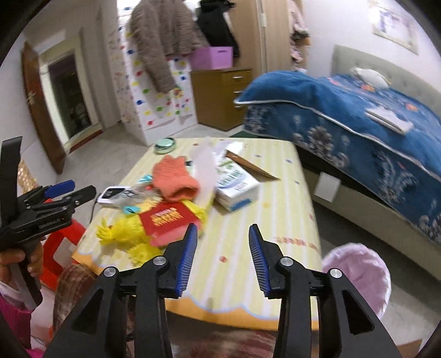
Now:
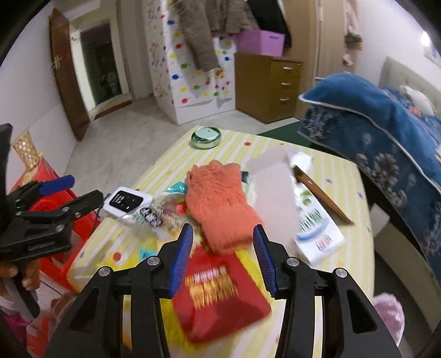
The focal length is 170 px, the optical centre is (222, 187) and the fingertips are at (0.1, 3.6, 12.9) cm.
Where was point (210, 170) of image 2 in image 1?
[164, 160]
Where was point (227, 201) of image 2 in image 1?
[176, 175]
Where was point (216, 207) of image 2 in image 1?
[169, 179]
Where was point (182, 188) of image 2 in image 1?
[150, 178]
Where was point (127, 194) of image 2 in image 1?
[114, 189]
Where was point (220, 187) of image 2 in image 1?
[171, 169]
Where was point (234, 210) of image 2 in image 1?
[179, 178]
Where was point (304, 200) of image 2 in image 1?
[228, 167]
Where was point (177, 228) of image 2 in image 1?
[147, 196]
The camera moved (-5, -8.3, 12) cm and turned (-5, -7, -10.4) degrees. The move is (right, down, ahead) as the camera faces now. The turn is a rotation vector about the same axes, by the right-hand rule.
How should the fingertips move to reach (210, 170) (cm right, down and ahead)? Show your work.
Same point in image 1: (164, 160)
Lens distortion: too large to triangulate
Estimated depth ≈ 23.4 cm
Right of the camera = (x − centre x) × depth / focal length = (210 − 222) × 23.4 / 170 = -1.7 cm
Down from the camera = (y − centre y) × depth / focal length = (170 − 187) × 23.4 / 170 = -2.3 cm
Offset = (right, down, depth) − fingertips = (-1.7, -2.3, 23.4) − (0.1, 3.6, 12.9) = (-1.8, -5.9, 10.5) cm
Between the fingers? no
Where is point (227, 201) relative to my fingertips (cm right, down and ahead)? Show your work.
Same point in image 1: (176, 175)
Lens distortion: small
Corrected for the turn = (176, 175) rotated by (5, 7, 10.4) degrees = (201, 154)
Shift in y = 154 − 201 = -47 px
Pixels from centre = 154 − 187 = -33 px
Depth = (focal length × move down − pixels from centre × move ahead) / shift = (170 × (-8.3) − (-33) × 12) / (-47) = (-1411 − (-396)) / (-47) = -1015 / (-47) = 21.6 cm
Right of the camera = (x − centre x) × depth / focal length = (227 − 222) × 21.6 / 170 = 0.6 cm
Down from the camera = (y − centre y) × depth / focal length = (201 − 187) × 21.6 / 170 = 1.8 cm
Offset = (right, down, depth) − fingertips = (0.6, 1.8, 21.6) − (0.1, 3.6, 12.9) = (0.5, -1.8, 8.7) cm
Between the fingers? no
